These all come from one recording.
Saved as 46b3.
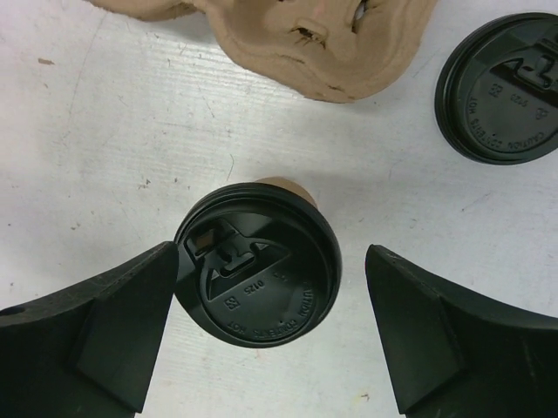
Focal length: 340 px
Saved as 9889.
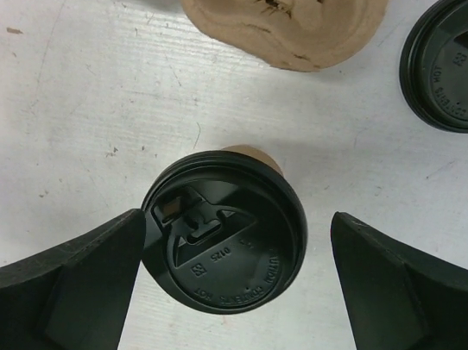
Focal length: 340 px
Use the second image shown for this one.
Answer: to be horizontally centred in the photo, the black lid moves left.
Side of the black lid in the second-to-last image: right.
